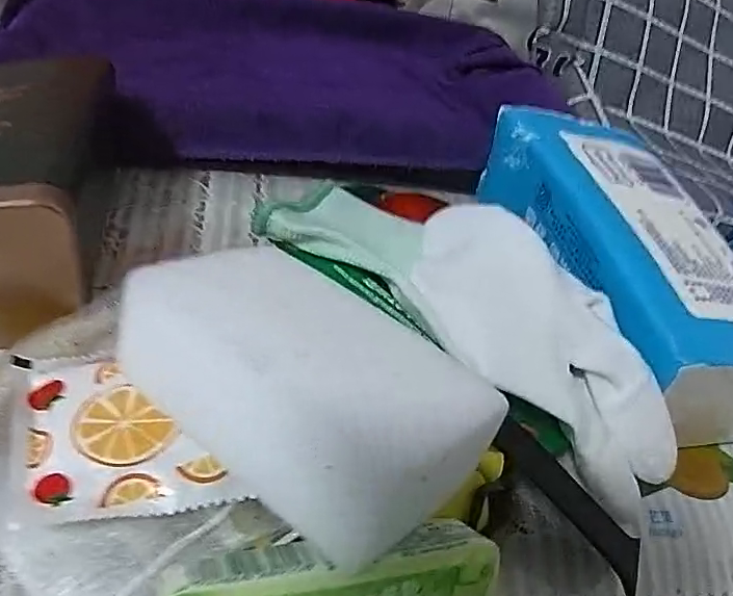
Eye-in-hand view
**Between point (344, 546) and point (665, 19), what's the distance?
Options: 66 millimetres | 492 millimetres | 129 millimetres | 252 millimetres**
492 millimetres

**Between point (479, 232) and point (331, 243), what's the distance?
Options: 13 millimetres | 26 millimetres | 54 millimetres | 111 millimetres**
54 millimetres

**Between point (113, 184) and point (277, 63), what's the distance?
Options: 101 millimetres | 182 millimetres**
182 millimetres

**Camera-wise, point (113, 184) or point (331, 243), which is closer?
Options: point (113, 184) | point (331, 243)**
point (331, 243)

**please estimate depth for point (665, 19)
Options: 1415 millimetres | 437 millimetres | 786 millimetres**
437 millimetres

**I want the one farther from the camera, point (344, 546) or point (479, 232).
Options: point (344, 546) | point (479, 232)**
point (479, 232)

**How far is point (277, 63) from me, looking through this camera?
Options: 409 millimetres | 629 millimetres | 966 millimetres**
409 millimetres

